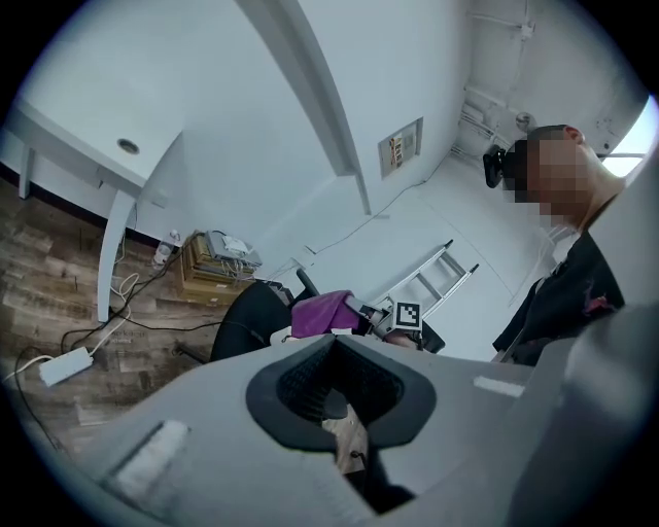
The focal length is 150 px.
Depth of the purple cloth at pixel 321,312 from the viewer?
(A) 29.4 in
(B) 14.9 in
(C) 7.6 in
(B)
Depth of point 203,316 from the viewer?
(A) 30.7 in
(B) 17.2 in
(A)
Depth of point 278,332 from the viewer?
(A) 5.8 in
(B) 41.3 in
(C) 21.5 in
(D) 11.2 in
(C)
Depth of point 440,273 from the viewer?
(A) 54.7 in
(B) 38.7 in
(A)
Depth of point 400,160 from the viewer?
(A) 12.4 in
(B) 48.7 in
(C) 24.6 in
(D) 6.3 in
(B)
Depth of point 393,147 from the viewer?
(A) 42.4 in
(B) 24.7 in
(C) 72.8 in
(D) 124.8 in
(A)
Can you see whether point 232,192 or point 210,346 is farther from the camera?
(A) point 232,192
(B) point 210,346
(A)
What's the as-the-crow-flies distance from point 440,273 to the purple cloth at pixel 321,312?
(A) 32.5 in
(B) 59.6 in
(C) 109.3 in
(B)
